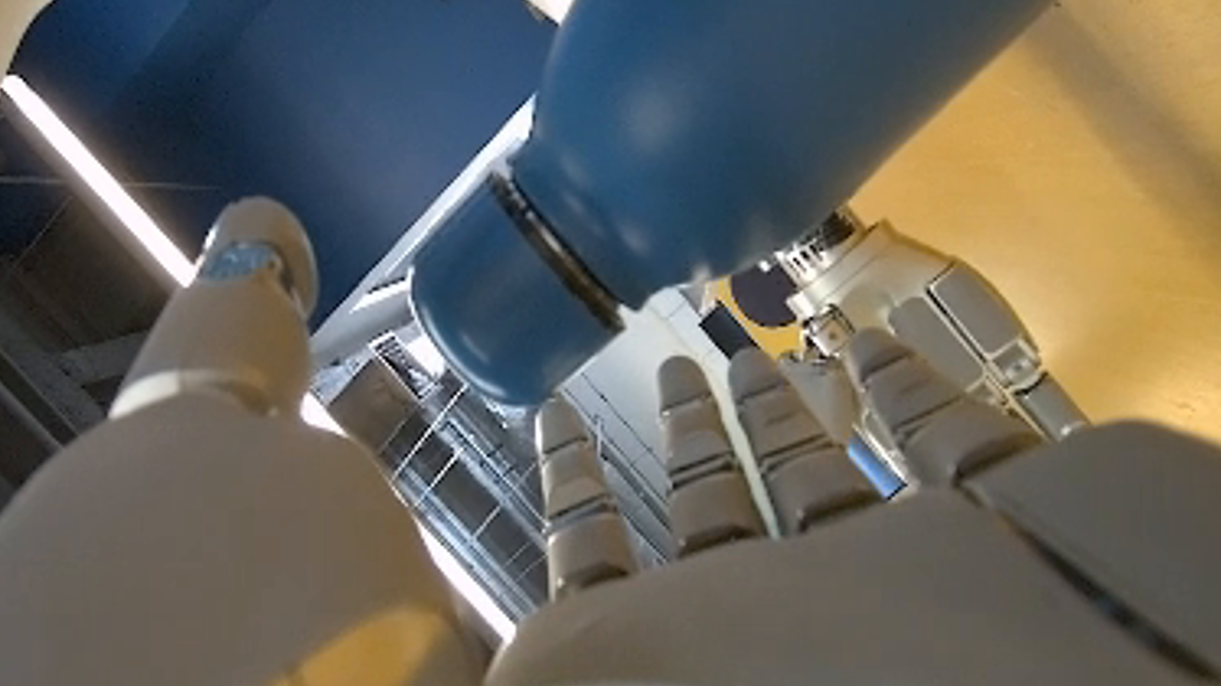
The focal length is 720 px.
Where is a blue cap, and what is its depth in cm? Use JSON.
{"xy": [520, 331], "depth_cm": 14.2}
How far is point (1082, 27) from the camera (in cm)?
34.4
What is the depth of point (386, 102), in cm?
382.2
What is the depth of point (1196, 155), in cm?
33.9
